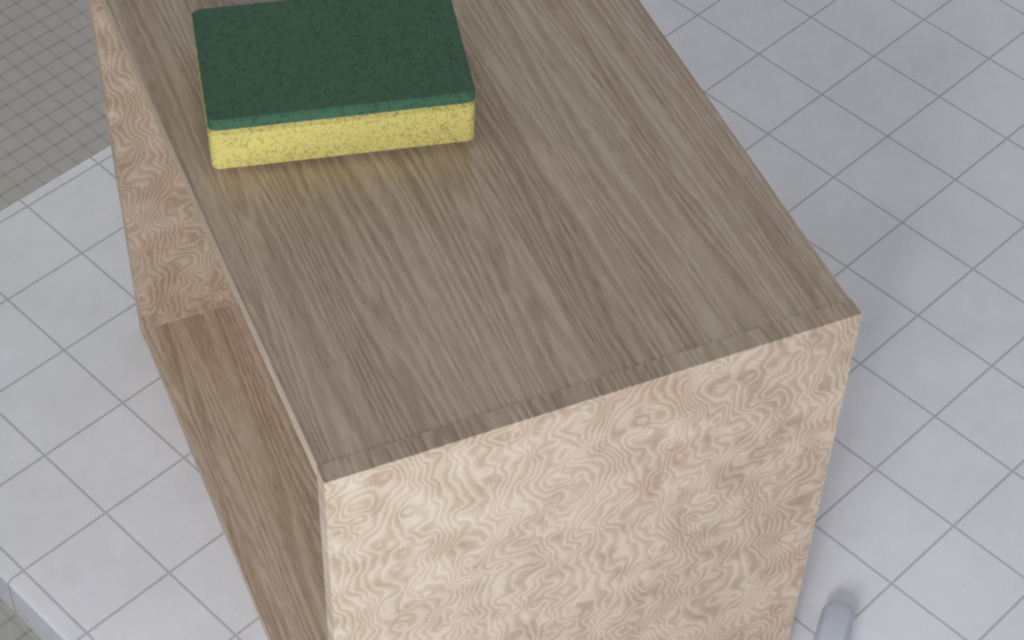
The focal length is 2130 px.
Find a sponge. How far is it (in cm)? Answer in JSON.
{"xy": [330, 78], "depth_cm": 89.7}
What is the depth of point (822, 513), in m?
1.129
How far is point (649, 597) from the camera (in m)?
0.950
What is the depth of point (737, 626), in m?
1.003
